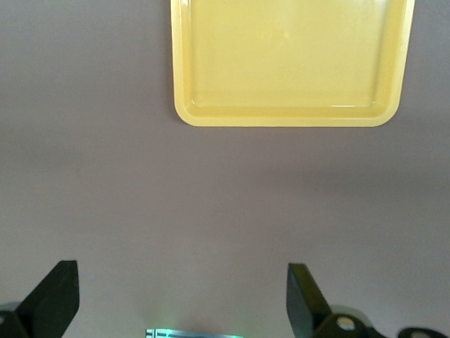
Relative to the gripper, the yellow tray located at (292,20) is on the right.
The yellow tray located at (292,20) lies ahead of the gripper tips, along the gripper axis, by 14.8 in.
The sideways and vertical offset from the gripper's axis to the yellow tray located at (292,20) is 5.3 in to the right and 7.6 in up.
